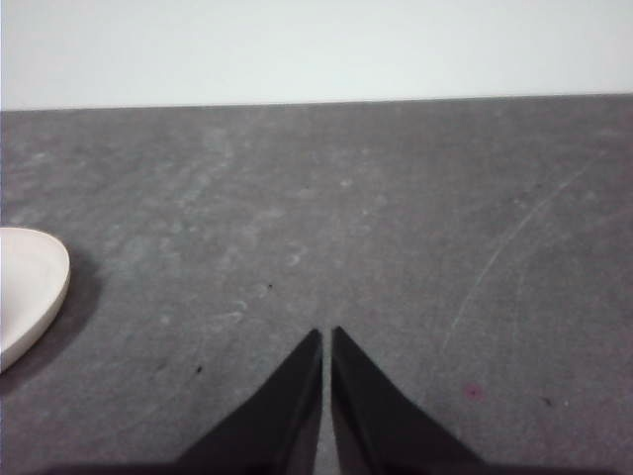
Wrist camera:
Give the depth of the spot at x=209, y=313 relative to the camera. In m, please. Roughly 0.312 metres
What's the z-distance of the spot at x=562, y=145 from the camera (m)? Roughly 0.514 metres
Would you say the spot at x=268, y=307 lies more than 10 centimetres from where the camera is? Yes
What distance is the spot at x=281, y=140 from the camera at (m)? Roughly 0.584 metres
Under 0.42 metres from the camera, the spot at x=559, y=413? Yes
